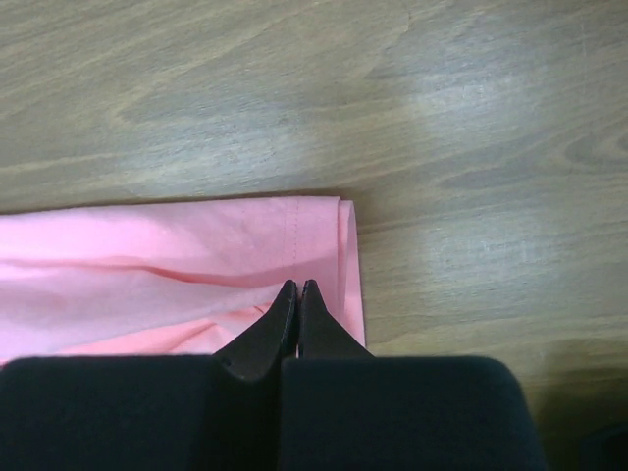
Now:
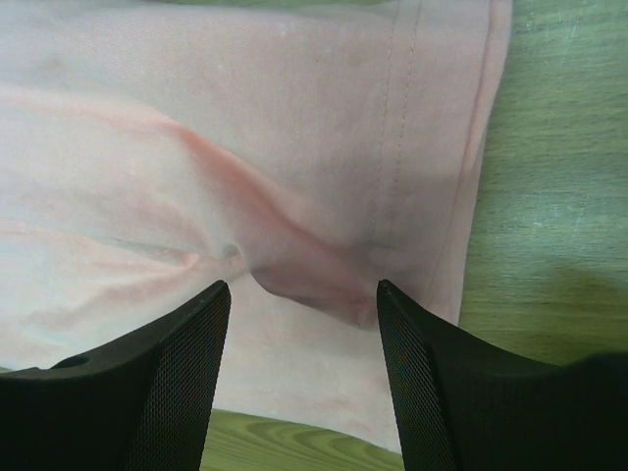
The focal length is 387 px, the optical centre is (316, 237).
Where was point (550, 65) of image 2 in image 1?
[387, 247]
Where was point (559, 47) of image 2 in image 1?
[389, 238]
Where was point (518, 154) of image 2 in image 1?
[382, 296]
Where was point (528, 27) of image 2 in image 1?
[370, 229]
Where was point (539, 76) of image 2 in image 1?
[382, 253]
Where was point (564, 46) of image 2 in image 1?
[391, 238]
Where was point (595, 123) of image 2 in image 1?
[419, 275]
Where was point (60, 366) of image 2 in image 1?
on the gripper
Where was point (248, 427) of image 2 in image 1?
out of view
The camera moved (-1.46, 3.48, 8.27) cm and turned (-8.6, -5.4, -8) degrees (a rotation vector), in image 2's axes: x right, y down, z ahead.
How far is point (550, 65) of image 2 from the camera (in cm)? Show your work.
In image 1: (387, 247)
Lens distortion: small
Without the rotation = (387, 247) rotated by (8.6, 5.4, 8) degrees = (428, 201)
Shift in y = 201 - 65 = 136 px
Pixels from centre = 201 - 237 = -36 px
Depth = (focal length * move down - pixels from centre * move ahead) / shift = (387 * 3.48 - (-36) * 8.27) / 136 = (1346.76 - (-297.72)) / 136 = 1644.48 / 136 = 12.1 cm
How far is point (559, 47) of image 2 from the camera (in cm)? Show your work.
In image 1: (389, 238)
Lens distortion: small
Without the rotation = (389, 238) rotated by (8.6, 5.4, 8) degrees = (432, 192)
Shift in y = 192 - 47 = 145 px
Pixels from centre = 192 - 237 = -45 px
Depth = (focal length * move down - pixels from centre * move ahead) / shift = (387 * 3.48 - (-45) * 8.27) / 145 = (1346.76 - (-372.15)) / 145 = 1718.91 / 145 = 11.9 cm
